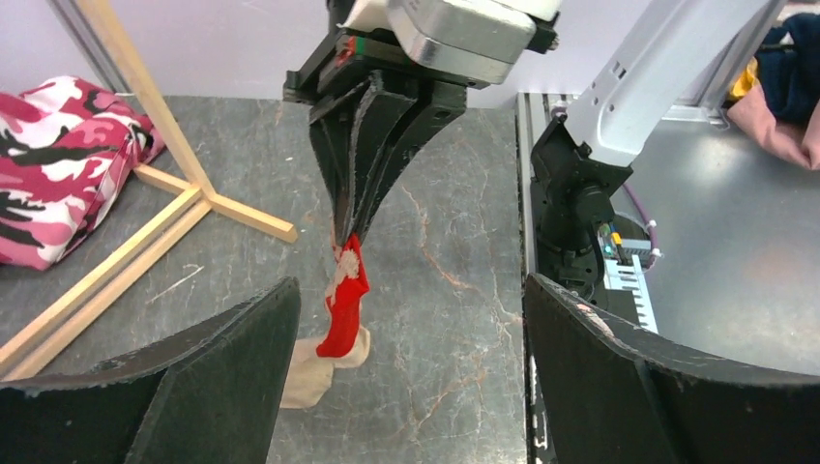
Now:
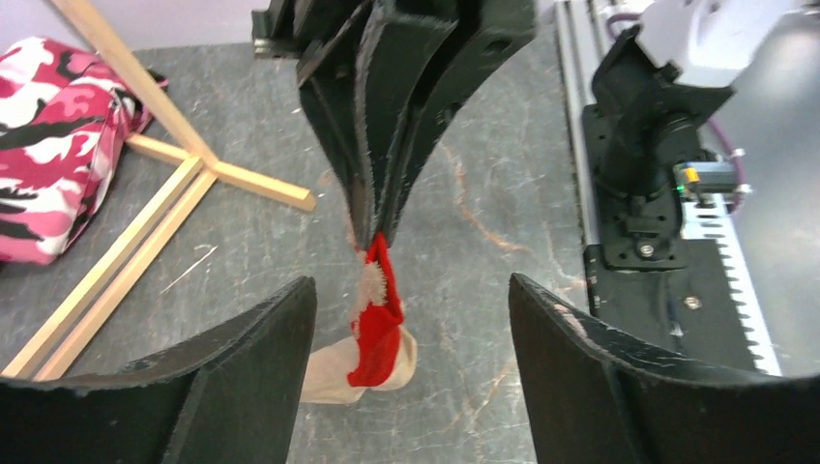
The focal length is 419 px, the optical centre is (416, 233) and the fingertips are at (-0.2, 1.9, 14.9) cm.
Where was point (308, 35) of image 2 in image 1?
[326, 92]
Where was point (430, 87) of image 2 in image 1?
[399, 134]
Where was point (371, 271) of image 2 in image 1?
[341, 262]
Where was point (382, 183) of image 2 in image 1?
[361, 195]
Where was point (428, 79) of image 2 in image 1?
[399, 129]
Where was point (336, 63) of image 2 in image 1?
[340, 111]
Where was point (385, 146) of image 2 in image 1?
[366, 169]
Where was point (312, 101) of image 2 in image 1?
[319, 134]
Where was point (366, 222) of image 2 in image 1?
[345, 223]
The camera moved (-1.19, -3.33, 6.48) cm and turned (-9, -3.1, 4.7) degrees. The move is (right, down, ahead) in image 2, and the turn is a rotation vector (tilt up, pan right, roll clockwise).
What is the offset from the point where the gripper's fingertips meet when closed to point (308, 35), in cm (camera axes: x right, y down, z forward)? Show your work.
In image 1: (326, 92)
Lens distortion: too large to triangulate
Estimated depth ≈ 13.5 cm
Right of the camera = (x - centre x) · depth / focal length = (308 - 416) · 13.5 / 419 = -3.5 cm
Down from the camera = (y - centre y) · depth / focal length = (35 - 233) · 13.5 / 419 = -6.4 cm
Offset = (right, down, depth) - fingertips = (-3.5, -6.4, 13.5) - (-0.2, 1.9, 14.9) = (-3.3, -8.3, -1.4) cm
Would closing now pinch that exact spot? no
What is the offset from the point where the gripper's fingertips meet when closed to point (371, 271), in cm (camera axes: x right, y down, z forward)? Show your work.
In image 1: (341, 262)
Lens distortion: small
Corrected for the turn = (341, 262) rotated by (9, 3.1, -4.7) degrees = (364, 201)
Shift in y = 201 - 271 = -70 px
Pixels from centre = 201 - 233 = -32 px
Depth = (focal length · move down - pixels from centre · move ahead) / shift = (419 · (-3.33) - (-32) · 6.48) / (-70) = (-1395.27 - (-207.36)) / (-70) = -1187.91 / (-70) = 17.0 cm
Right of the camera = (x - centre x) · depth / focal length = (371 - 416) · 17.0 / 419 = -1.8 cm
Down from the camera = (y - centre y) · depth / focal length = (271 - 233) · 17.0 / 419 = 1.5 cm
Offset = (right, down, depth) - fingertips = (-1.8, 1.5, 17.0) - (-0.2, 1.9, 14.9) = (-1.6, -0.4, 2.1) cm
Would closing now pinch that exact spot? no
